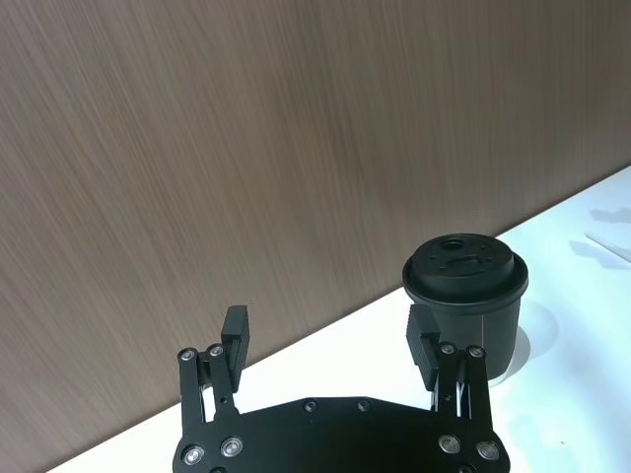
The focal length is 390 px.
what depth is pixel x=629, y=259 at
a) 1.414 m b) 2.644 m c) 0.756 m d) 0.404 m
d

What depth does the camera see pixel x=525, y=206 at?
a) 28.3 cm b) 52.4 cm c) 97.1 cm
b

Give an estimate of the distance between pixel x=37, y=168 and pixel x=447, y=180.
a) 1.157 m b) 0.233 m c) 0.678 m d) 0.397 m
d

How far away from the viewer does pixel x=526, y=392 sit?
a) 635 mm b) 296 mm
b

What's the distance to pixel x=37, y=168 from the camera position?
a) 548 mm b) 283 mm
b

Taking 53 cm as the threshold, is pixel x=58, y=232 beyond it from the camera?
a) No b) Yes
a

